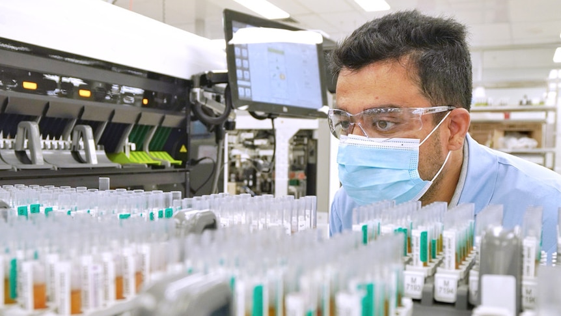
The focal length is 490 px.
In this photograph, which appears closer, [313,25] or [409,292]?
[409,292]

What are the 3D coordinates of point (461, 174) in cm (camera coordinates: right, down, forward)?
(65, 6, 176)

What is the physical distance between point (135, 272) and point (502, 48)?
29.2 ft

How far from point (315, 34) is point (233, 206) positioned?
2.11 m

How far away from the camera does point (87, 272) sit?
0.68m

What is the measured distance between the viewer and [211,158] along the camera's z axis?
2.90 meters

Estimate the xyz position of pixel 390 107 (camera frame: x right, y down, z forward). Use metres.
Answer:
(0.35, -0.16, 1.59)

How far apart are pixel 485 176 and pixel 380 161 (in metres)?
0.38

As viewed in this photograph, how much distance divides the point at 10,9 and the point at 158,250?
1.48 m

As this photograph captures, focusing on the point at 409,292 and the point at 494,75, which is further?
the point at 494,75

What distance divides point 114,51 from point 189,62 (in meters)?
0.52

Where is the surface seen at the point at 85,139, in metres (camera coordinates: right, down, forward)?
(-0.88, -0.09, 2.24)

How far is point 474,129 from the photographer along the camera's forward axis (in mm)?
6000

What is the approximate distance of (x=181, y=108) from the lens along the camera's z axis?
8.89ft

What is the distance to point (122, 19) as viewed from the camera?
237cm

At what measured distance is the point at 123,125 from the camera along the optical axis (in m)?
2.58

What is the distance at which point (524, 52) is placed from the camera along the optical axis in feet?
33.5

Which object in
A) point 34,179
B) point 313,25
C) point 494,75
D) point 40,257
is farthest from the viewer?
point 494,75

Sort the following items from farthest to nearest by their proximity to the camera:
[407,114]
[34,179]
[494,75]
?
[494,75]
[34,179]
[407,114]

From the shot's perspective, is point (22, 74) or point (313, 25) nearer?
point (22, 74)

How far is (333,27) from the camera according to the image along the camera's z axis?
8.33m

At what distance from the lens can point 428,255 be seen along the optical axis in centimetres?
87

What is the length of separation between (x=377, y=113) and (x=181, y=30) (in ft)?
5.21
